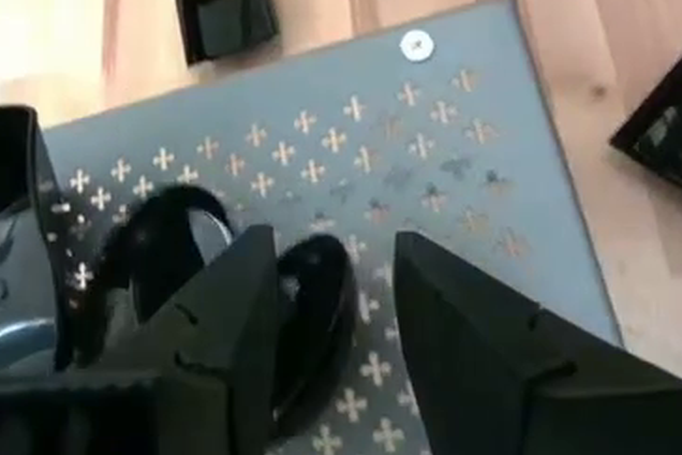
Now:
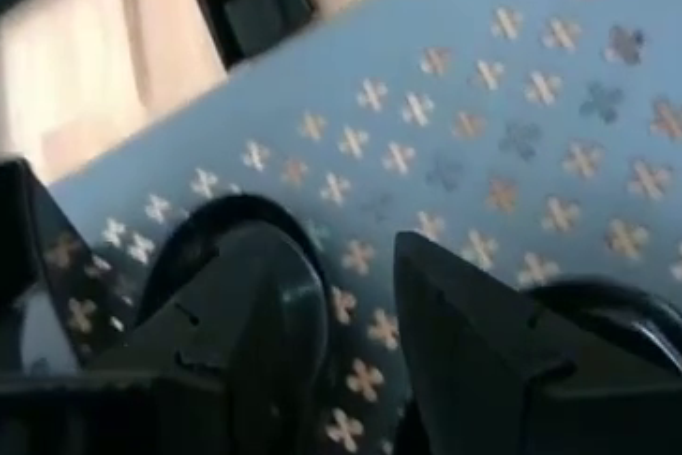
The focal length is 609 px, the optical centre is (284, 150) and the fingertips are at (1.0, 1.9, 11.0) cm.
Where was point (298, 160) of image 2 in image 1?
[239, 157]
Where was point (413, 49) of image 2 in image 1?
[341, 95]
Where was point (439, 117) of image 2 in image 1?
[347, 148]
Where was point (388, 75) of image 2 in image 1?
[320, 110]
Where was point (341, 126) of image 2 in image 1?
[277, 139]
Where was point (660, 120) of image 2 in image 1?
[488, 184]
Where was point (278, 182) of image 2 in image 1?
[220, 169]
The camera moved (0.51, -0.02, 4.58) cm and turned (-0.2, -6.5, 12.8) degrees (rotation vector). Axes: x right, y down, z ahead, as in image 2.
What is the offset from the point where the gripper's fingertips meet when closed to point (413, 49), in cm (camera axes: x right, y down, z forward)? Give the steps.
In image 1: (341, 95)
Lens distortion: small
With the camera's turn undone = (341, 95) rotated by (0.2, 6.5, -12.8) degrees = (397, 73)
Disparity in y = 73 - 49 = 24 px
Pixels from centre = 73 - 150 = -77 px
Depth = (focal length × move down - pixels from centre × move ahead) / disparity = (609 × (-0.02) - (-77) × 4.58) / 24 = (-12.18 - (-352.66)) / 24 = 340.48 / 24 = 14.2 cm
Right of the camera = (x - centre x) × depth / focal length = (413 - 284) × 14.2 / 609 = 3.0 cm
Down from the camera = (y - centre y) × depth / focal length = (49 - 150) × 14.2 / 609 = -2.4 cm
From the fingertips = (right, down, depth) - fingertips = (3.0, -2.4, 14.2) - (1.0, 1.9, 11.0) = (2.0, -4.3, 3.2) cm
Would the fingertips close on that exact spot? no
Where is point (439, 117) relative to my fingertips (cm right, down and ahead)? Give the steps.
In image 1: (347, 148)
Lens distortion: small
With the camera's turn undone = (347, 148) rotated by (0.2, 6.5, -12.8) degrees = (415, 124)
Disparity in x = 415 - 439 = -24 px
Pixels from centre = 415 - 284 = 131 px
Depth = (focal length × move right - pixels from centre × move ahead) / disparity = (609 × 0.51 - 131 × 4.58) / (-24) = (310.59 - 599.98) / (-24) = -289.39 / (-24) = 12.1 cm
Right of the camera = (x - centre x) × depth / focal length = (439 - 284) × 12.1 / 609 = 3.1 cm
Down from the camera = (y - centre y) × depth / focal length = (117 - 150) × 12.1 / 609 = -0.7 cm
From the fingertips = (right, down, depth) - fingertips = (3.1, -0.7, 12.1) - (1.0, 1.9, 11.0) = (2.1, -2.6, 1.1) cm
Would the fingertips close on that exact spot? no
